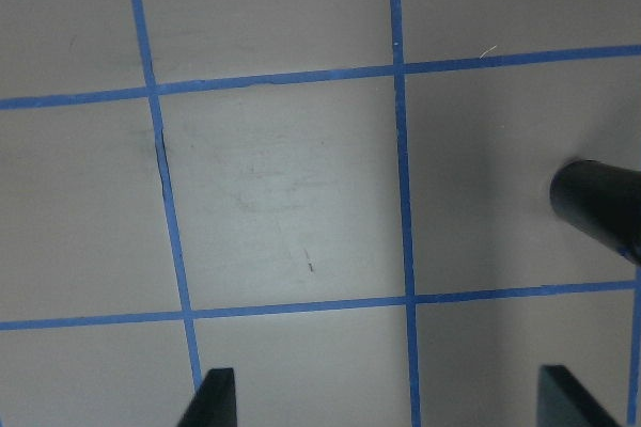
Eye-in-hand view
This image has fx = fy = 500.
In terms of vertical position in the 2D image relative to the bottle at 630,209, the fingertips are further down.
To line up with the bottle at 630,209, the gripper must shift right.
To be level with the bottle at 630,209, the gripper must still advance 229 mm.
